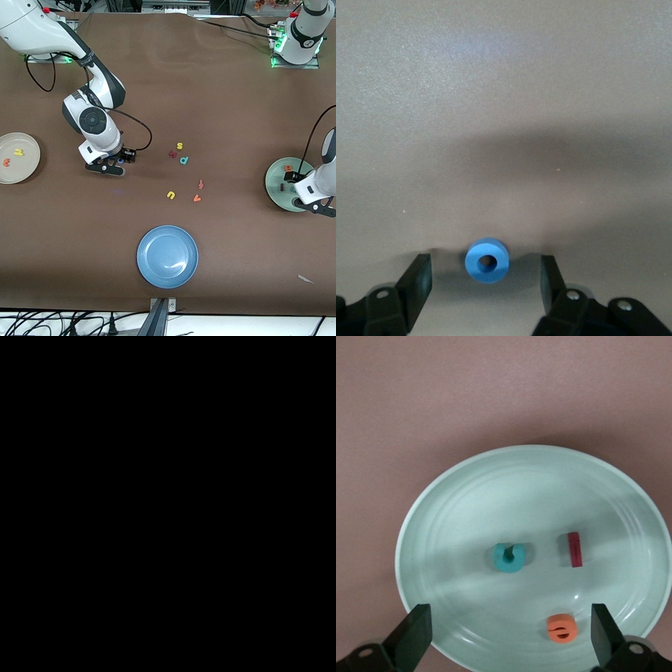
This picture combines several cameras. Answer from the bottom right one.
**Question:** gripper to the green plate near <453, 511>: go left or go right?
**Answer:** Pretty sure it's left.

**Question:** Distance the end effector must still advance to draw even with the green plate near <453, 511>? Use mm.
**Answer:** Around 33 millimeters to go.

**Question:** up or down in the picture so the gripper points at the green plate near <453, 511>
**Answer:** Move up in the image.

